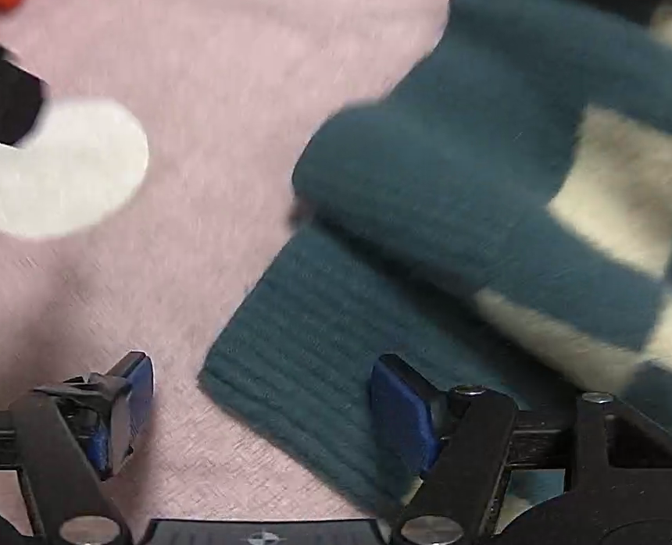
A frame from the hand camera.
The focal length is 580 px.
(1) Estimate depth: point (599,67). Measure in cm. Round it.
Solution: It's roughly 15 cm from the lens.
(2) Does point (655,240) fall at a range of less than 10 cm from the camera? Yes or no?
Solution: no
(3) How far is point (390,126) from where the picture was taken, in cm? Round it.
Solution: Approximately 16 cm.
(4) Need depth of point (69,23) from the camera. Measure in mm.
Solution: It's about 217 mm away.
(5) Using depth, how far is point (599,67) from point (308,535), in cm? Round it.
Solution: 15 cm or so.
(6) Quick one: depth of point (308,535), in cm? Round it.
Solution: 6 cm from the camera.
